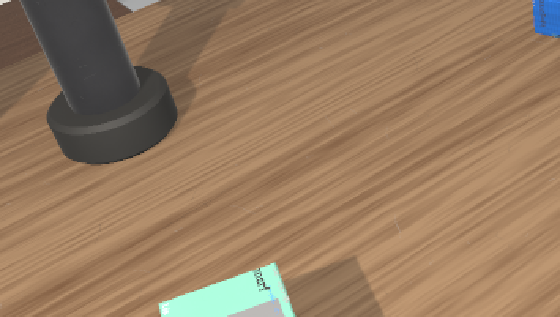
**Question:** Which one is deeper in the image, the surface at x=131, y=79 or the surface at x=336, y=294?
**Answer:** Of the surface at x=336, y=294 and the surface at x=131, y=79, the camera is farther from the surface at x=131, y=79.

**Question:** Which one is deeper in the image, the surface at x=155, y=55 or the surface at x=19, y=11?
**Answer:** Of the surface at x=19, y=11 and the surface at x=155, y=55, the camera is farther from the surface at x=19, y=11.

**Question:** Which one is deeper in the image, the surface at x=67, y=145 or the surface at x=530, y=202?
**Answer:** Of the surface at x=530, y=202 and the surface at x=67, y=145, the camera is farther from the surface at x=67, y=145.

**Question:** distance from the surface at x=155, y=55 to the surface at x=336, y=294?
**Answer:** The surface at x=155, y=55 and the surface at x=336, y=294 are 38.4 cm apart.

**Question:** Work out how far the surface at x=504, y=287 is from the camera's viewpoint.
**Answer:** Relative to the camera, the surface at x=504, y=287 sits at a depth of 49.0 cm.

